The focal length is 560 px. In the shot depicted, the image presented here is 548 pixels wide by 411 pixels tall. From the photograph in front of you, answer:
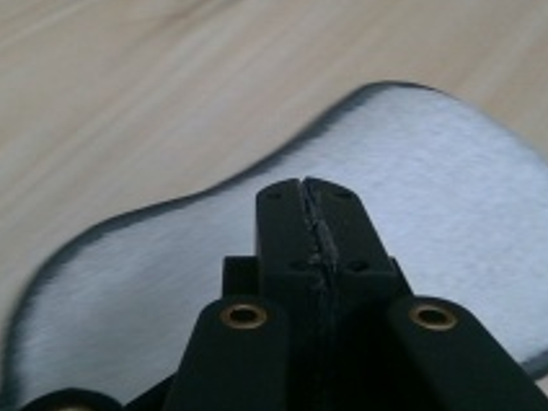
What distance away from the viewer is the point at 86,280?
0.147m

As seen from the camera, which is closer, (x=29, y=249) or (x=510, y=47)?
(x=29, y=249)

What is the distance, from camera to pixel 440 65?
21.5 cm

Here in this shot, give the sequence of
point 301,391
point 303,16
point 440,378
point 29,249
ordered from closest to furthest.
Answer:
point 440,378 → point 301,391 → point 29,249 → point 303,16

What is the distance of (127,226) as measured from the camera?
156 mm

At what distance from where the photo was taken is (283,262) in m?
0.082

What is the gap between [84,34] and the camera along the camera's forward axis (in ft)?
0.603

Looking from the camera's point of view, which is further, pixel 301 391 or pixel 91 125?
pixel 91 125

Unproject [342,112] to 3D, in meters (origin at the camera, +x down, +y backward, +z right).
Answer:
(-0.032, -0.192, 0.023)

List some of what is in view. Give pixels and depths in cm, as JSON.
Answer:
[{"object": "insole", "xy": [456, 192], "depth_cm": 18.0}]

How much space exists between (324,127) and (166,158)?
0.177 ft

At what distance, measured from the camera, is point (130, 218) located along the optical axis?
0.158 metres

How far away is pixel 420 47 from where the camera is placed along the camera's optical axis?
0.712ft

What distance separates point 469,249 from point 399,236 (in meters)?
0.022

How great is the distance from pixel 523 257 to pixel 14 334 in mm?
146

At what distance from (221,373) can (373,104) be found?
0.487ft

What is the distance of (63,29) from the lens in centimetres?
18.3

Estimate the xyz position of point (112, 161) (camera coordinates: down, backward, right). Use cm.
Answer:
(-1.3, -16.5, -4.8)
